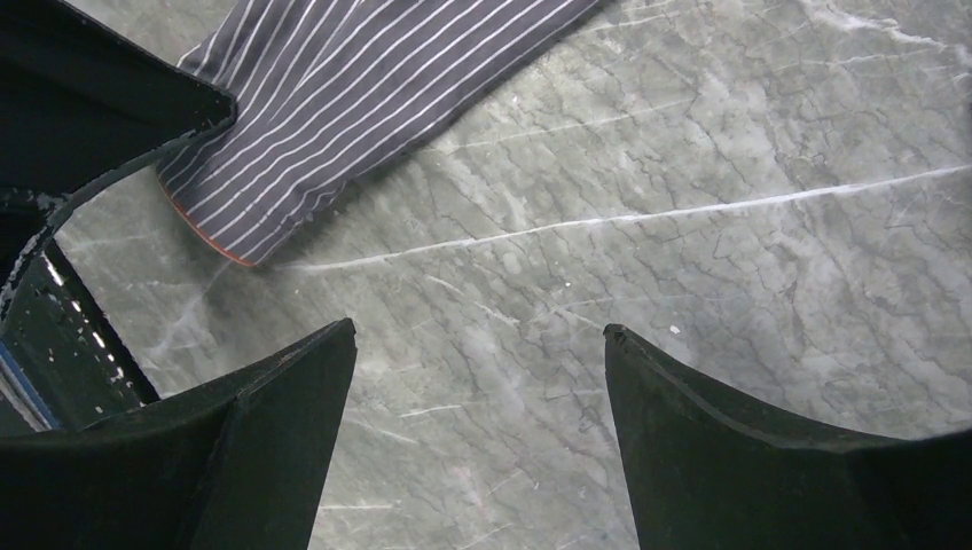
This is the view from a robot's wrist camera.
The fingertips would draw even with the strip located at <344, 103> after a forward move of 3.8 in.
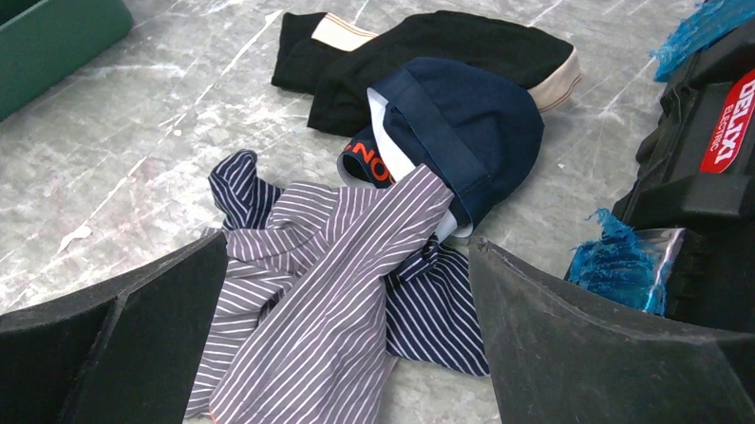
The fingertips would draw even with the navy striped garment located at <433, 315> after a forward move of 1.9 in.
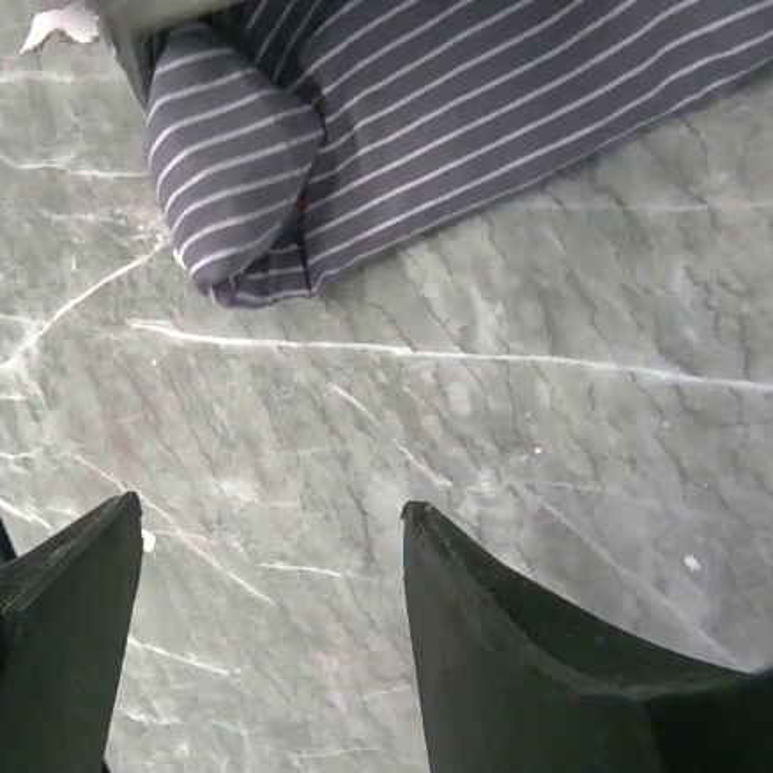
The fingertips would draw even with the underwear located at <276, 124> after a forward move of 3.5 in.
